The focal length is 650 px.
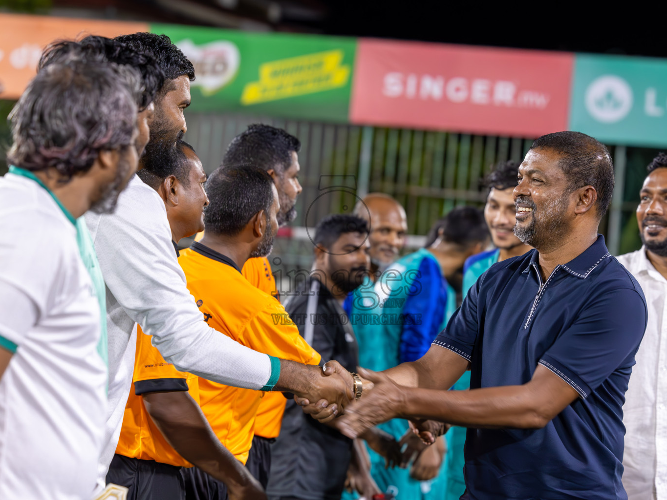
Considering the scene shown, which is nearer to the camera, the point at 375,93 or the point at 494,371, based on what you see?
the point at 494,371

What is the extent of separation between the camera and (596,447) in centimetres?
227

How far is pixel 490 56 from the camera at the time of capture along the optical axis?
8398 mm

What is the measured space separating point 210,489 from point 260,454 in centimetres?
69

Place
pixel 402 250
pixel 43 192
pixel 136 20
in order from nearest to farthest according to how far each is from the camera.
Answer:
1. pixel 43 192
2. pixel 402 250
3. pixel 136 20

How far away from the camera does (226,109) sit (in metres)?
9.05

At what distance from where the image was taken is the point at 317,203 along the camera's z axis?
10108mm

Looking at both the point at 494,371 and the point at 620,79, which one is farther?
the point at 620,79

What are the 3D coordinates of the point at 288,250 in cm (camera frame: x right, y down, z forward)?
(-67, 1, 955)

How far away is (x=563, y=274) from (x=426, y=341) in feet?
6.43

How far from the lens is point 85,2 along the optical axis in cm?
1682

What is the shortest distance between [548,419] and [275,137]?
106 inches

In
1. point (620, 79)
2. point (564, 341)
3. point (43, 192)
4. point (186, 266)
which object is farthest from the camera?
point (620, 79)

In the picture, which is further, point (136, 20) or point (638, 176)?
point (136, 20)

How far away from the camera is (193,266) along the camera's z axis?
2918 mm

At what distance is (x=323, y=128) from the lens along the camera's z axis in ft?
33.9

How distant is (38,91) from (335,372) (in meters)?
1.76

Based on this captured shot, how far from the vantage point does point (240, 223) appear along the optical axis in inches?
122

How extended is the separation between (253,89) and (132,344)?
282 inches

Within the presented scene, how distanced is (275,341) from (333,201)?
25.9ft

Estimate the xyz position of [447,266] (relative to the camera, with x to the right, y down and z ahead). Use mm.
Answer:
(941, 135, 5302)

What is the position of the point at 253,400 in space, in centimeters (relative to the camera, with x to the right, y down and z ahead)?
(-37, 70, 299)

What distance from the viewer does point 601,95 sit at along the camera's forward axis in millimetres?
8113
